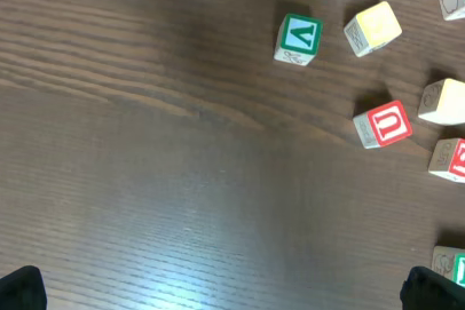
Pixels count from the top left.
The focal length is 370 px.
Prompt: How wide does the yellow block at pixel (376, 18) measure?
Response: 2.9 centimetres

